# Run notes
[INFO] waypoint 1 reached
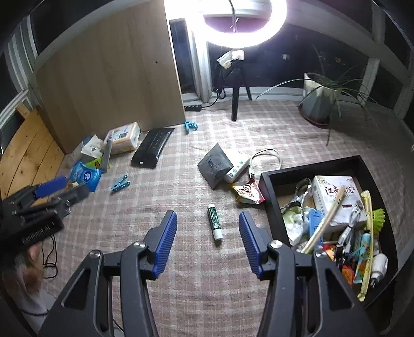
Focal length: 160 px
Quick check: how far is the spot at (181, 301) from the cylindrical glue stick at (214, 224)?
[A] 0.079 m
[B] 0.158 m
[B]
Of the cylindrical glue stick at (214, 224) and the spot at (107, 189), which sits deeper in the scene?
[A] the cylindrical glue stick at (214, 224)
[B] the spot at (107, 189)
[B]
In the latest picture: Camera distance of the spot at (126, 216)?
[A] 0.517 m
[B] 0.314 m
[B]
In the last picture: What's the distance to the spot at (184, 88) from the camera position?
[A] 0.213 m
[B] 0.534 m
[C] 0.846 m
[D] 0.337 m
[B]
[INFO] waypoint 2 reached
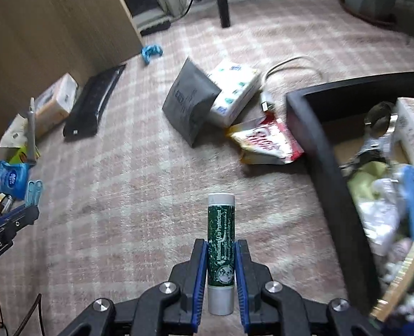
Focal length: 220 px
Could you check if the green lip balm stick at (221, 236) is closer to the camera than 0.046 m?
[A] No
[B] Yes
[A]
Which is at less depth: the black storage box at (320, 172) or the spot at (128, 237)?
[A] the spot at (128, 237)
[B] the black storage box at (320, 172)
[B]
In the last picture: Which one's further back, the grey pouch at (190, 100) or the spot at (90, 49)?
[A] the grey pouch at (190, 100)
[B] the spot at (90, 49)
[B]
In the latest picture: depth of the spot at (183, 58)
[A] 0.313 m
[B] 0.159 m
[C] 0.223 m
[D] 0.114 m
[A]
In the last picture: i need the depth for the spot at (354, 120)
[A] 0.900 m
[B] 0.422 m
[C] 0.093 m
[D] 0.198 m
[D]
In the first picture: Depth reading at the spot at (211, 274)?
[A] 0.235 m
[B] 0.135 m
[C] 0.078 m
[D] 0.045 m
[A]
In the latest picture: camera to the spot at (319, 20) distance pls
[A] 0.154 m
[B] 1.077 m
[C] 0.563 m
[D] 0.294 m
[D]
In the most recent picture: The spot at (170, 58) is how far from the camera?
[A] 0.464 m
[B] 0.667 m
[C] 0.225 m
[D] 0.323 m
[D]
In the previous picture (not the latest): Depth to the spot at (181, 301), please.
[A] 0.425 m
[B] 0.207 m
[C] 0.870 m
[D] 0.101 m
[B]
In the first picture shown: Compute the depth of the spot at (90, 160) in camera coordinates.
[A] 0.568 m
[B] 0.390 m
[B]
